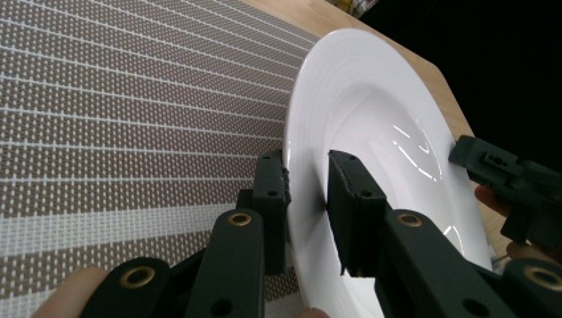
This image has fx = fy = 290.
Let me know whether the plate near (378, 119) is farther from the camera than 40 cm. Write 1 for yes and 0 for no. 0
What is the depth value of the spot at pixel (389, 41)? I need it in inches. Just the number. 15.0
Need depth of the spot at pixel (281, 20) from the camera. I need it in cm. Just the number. 23.2
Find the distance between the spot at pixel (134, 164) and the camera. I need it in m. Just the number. 0.114
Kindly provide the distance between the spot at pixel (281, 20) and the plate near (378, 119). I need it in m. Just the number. 0.115
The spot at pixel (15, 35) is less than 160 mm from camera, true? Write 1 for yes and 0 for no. 1
